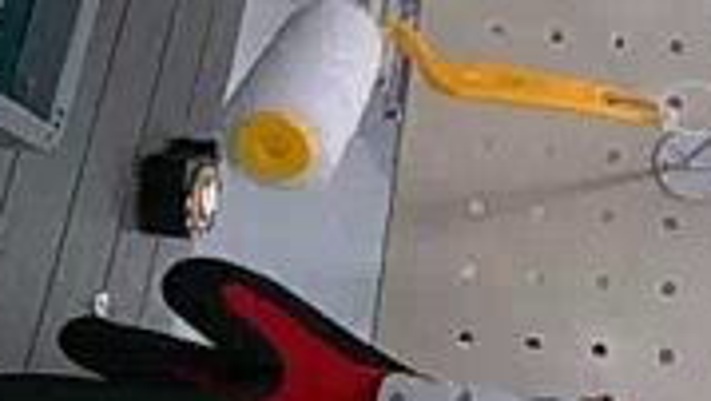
Question: For this photo, is point x=232, y=387 or point x=148, y=271 closer to the camera?
Answer: point x=232, y=387

Question: Give me the difference in range between point x=156, y=180 and point x=677, y=283, the first being farther. [centimeters] Digits only.
Answer: 45.1

Question: Quick one: depth of point x=669, y=335, in centimeters? Digits only.
Answer: 36.3

